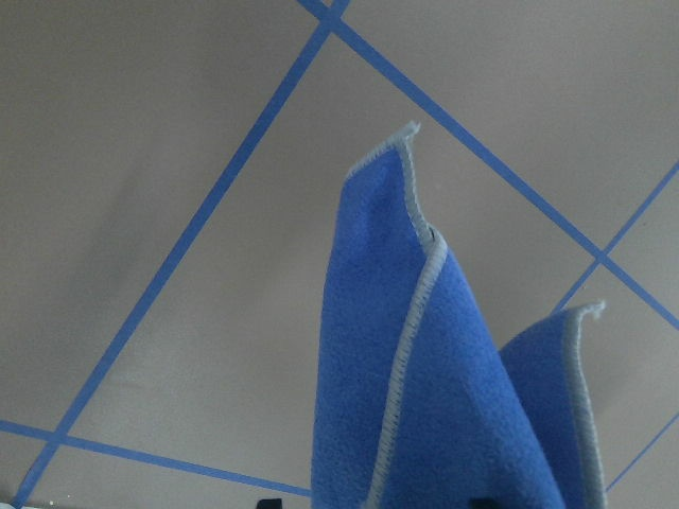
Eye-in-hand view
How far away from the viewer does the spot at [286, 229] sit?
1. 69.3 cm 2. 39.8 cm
2
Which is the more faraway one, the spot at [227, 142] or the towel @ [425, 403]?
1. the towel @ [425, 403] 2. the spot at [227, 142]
2
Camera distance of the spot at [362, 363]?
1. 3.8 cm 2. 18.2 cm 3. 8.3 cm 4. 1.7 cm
2
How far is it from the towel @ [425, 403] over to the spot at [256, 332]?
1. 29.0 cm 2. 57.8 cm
1
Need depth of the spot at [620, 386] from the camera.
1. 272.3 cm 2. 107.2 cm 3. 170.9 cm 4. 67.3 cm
4
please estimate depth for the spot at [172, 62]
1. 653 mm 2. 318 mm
2
